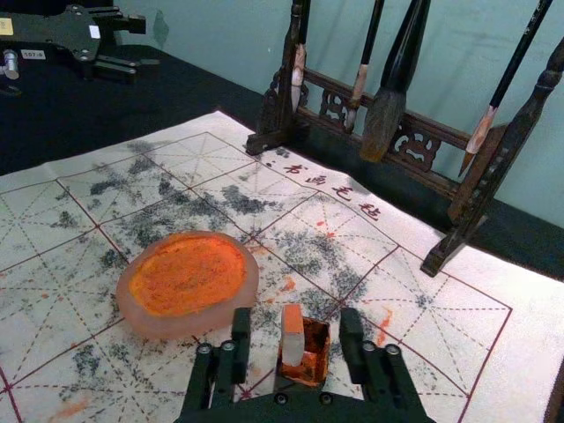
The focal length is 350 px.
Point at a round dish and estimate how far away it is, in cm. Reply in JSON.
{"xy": [158, 329], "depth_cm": 23.1}
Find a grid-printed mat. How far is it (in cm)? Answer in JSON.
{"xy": [472, 314], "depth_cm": 27.0}
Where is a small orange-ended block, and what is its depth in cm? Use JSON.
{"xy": [292, 336], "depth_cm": 14.7}
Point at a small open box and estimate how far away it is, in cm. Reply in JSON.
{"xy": [316, 362], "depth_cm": 20.9}
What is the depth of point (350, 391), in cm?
21.7
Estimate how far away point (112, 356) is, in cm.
22.3
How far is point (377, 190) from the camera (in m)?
0.40
